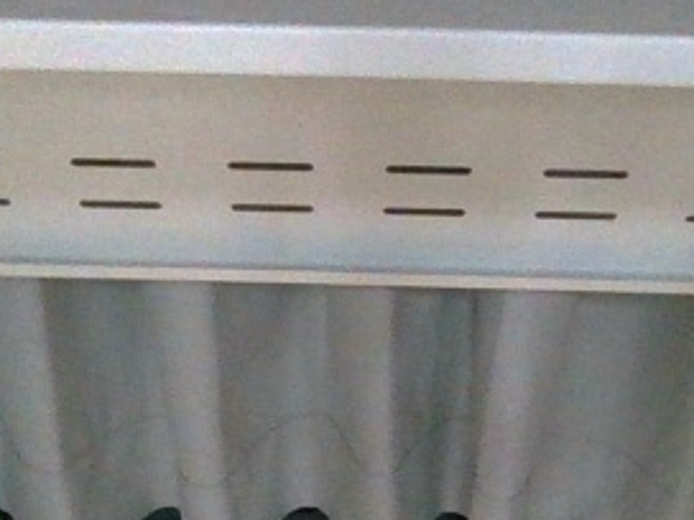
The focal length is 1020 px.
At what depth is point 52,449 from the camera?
2.418 feet

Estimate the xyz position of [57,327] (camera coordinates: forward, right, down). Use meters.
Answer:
(0.711, -0.204, 0.048)

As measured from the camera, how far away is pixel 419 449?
2.562ft

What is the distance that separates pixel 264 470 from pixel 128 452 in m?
0.109

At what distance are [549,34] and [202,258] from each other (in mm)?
278

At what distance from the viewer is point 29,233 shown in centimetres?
58.0

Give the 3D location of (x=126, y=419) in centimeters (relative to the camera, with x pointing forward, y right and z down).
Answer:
(78.6, -17.2, 12.5)

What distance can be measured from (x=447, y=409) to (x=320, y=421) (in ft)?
0.322

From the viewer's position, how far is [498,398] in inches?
28.36

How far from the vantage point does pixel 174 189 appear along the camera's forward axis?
1.859ft

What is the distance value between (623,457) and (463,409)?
138 millimetres

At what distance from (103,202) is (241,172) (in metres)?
0.080

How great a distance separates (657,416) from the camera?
767 millimetres

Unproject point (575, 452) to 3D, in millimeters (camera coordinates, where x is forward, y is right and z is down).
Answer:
(795, 179, 151)

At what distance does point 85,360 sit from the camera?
742 millimetres

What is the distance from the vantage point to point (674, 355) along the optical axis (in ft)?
2.424

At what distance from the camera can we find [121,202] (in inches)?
22.44
